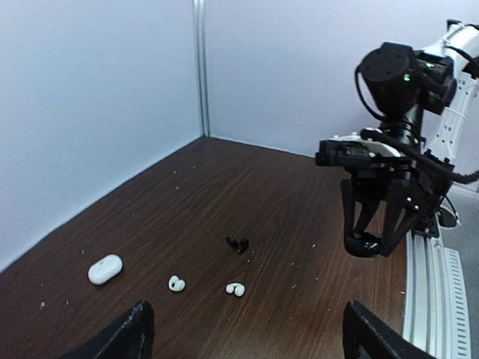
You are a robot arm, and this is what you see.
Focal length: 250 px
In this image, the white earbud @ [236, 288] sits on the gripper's left.
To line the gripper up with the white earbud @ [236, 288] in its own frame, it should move 1.7 cm left and 19.9 cm down.
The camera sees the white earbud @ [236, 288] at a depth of 35.8 cm.
